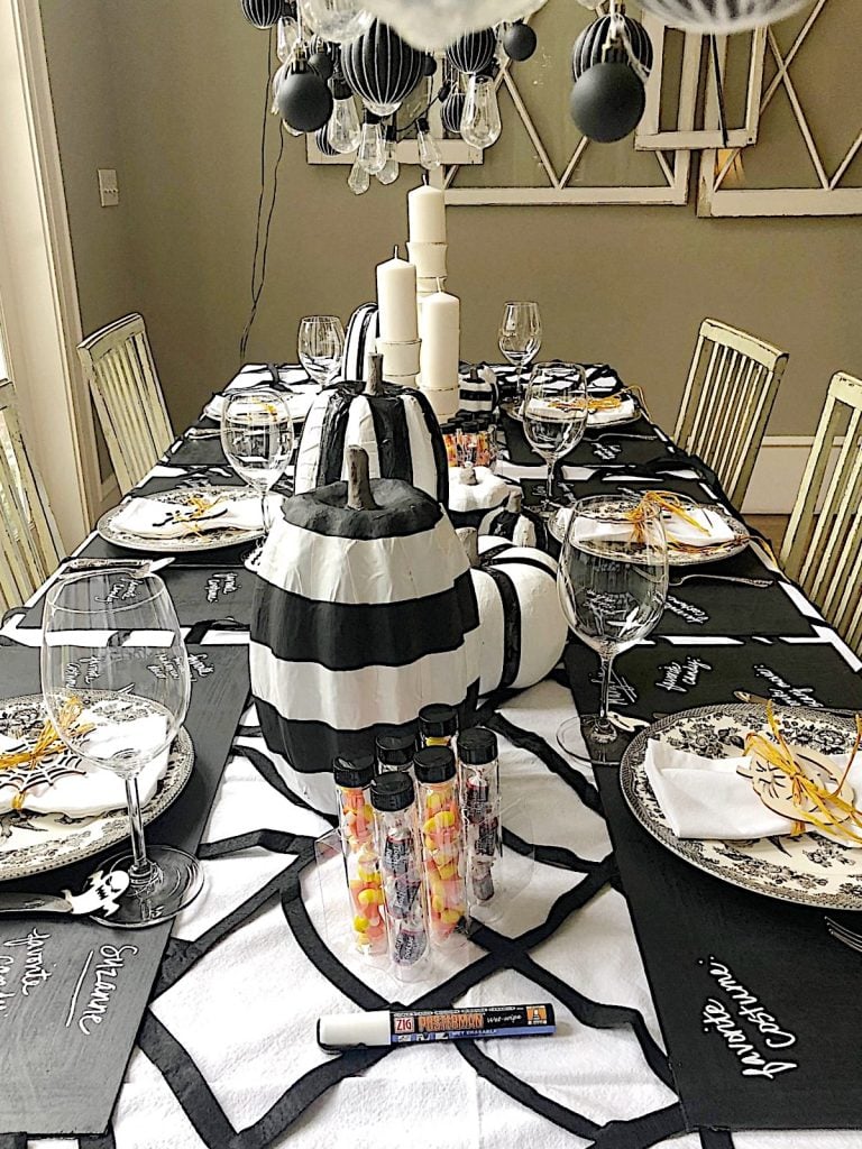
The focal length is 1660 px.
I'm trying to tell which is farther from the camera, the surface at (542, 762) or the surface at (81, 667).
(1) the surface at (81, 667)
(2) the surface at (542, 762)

(2)

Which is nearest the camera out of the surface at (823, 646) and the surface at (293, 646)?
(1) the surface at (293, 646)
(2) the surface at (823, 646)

(1)

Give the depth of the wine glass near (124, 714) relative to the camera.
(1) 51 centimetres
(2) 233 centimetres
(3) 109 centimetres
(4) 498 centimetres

(3)

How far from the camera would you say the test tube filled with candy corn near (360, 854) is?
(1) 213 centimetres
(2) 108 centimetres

(2)

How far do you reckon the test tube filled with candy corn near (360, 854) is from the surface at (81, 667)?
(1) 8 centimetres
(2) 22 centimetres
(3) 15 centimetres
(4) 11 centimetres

(2)

